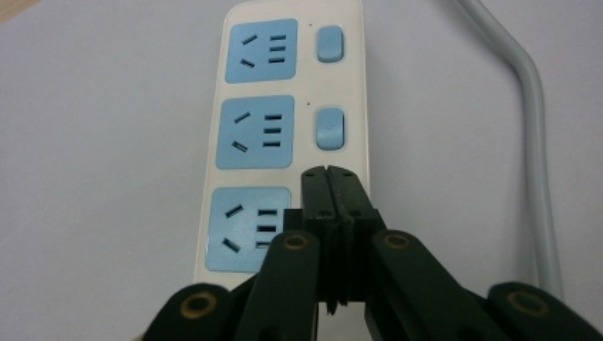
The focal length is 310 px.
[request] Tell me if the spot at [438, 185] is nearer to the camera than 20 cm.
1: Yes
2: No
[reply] 1
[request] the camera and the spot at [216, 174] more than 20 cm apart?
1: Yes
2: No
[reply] 2
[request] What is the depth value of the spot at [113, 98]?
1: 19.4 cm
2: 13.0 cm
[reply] 1
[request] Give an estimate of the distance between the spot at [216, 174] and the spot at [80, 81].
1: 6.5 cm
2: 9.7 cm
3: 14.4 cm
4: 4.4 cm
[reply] 3
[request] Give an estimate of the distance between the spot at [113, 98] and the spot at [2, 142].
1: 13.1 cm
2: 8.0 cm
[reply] 2
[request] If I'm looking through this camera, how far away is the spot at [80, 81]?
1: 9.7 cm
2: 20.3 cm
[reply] 2
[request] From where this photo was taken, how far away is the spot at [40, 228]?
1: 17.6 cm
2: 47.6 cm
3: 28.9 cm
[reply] 1
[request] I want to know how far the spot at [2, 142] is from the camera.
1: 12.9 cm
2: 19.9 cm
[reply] 2
